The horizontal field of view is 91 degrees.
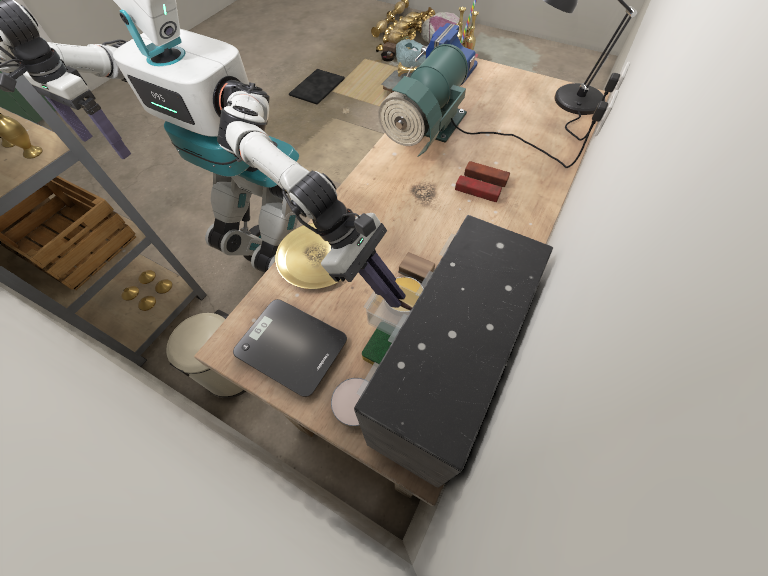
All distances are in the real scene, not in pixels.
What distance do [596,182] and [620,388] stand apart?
0.508m

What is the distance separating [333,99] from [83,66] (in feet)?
6.841

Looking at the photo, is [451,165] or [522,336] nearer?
[522,336]

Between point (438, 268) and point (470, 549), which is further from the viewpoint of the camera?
point (438, 268)

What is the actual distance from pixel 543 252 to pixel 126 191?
8.751 feet

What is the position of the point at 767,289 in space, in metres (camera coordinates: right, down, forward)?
(0.099, 0.000, 0.098)

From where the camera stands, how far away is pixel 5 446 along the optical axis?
0.403ft

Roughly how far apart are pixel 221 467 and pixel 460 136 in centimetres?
120.5

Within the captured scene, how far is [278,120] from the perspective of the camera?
108.86 inches

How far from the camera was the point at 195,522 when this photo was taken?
0.548 ft

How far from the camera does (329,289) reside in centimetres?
96.8

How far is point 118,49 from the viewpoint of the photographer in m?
1.041

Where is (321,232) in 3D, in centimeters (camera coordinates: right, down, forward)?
(-10.5, -9.4, 63.8)

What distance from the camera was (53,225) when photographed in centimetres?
156.3

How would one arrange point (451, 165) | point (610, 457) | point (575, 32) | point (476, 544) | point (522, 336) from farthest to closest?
point (575, 32) > point (451, 165) > point (522, 336) > point (476, 544) > point (610, 457)

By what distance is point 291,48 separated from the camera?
3.290 meters

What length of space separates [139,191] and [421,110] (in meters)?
2.170

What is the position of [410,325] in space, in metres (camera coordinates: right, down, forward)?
(0.040, 0.057, 0.579)

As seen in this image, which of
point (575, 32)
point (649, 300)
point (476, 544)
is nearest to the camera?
point (649, 300)

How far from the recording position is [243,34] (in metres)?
3.436

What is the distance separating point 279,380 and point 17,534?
77.1 cm

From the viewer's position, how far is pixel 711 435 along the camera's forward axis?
0.094 m

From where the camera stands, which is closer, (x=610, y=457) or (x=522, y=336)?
(x=610, y=457)
